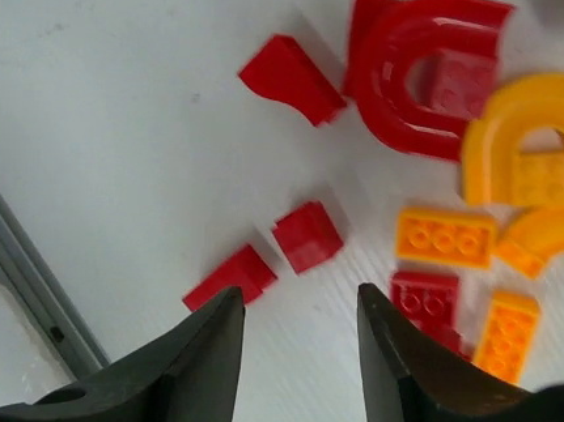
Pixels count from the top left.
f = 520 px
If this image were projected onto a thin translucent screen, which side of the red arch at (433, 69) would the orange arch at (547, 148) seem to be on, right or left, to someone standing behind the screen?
left
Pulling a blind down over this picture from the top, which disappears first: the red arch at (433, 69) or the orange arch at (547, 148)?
the red arch
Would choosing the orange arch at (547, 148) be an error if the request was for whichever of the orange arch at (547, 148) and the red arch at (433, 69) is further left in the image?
yes
